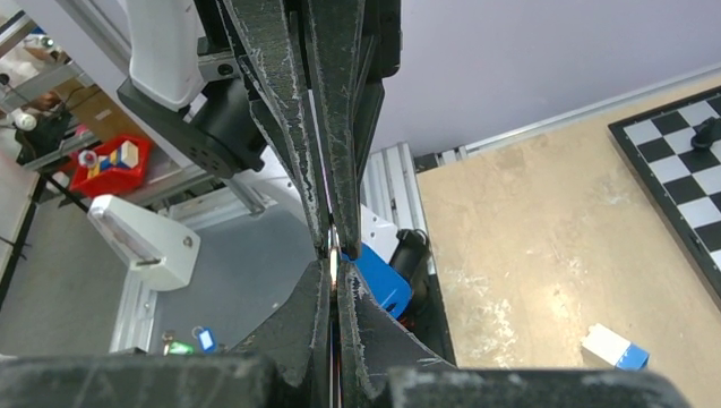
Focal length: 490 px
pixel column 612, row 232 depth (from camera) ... 65.0 cm.
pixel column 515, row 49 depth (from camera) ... 74.4 cm.
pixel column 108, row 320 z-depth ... 201.1 cm.
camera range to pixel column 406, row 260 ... 57.6 cm.
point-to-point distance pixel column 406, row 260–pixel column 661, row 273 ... 30.8 cm.
